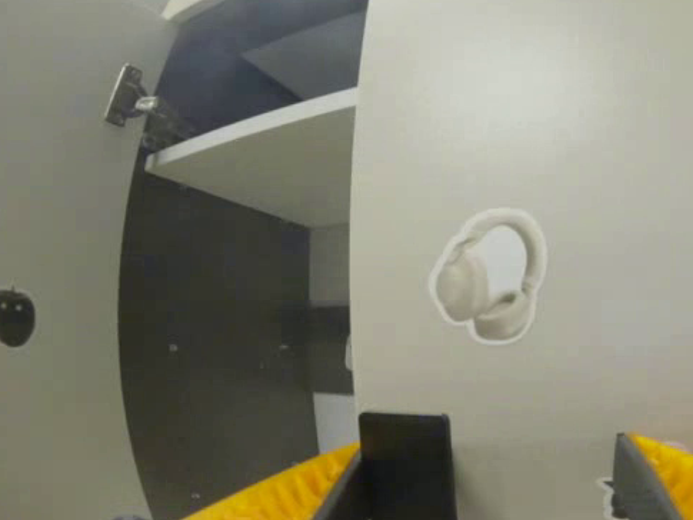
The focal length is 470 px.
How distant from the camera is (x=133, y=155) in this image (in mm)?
320

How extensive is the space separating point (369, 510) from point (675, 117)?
0.196 metres

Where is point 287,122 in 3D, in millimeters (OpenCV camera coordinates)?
(-39, -92, 266)

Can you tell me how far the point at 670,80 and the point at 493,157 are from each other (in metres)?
0.081

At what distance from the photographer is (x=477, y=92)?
0.171m

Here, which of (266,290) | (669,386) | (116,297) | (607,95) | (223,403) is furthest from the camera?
(266,290)

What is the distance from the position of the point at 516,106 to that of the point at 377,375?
0.432 feet

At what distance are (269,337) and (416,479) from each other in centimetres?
32.1

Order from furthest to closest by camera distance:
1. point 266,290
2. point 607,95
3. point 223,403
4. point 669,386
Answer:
1. point 266,290
2. point 223,403
3. point 607,95
4. point 669,386

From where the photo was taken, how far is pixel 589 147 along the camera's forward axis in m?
0.145

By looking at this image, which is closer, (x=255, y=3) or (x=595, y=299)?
(x=595, y=299)

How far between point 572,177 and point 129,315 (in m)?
0.311

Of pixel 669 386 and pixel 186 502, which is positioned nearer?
pixel 669 386

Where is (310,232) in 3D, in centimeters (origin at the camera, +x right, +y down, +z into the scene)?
(-4.1, -3.4, 50.9)

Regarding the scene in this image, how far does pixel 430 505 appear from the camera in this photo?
5.19 inches

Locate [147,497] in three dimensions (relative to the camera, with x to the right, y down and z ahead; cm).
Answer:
(-16.6, 19.4, 28.0)

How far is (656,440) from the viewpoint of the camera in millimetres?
117

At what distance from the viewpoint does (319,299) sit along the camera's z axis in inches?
19.64

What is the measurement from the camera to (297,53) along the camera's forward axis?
1.346 feet

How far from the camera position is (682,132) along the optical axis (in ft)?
0.415

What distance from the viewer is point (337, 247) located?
50.3 centimetres

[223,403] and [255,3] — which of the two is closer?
[255,3]

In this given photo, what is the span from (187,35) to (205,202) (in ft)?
0.565
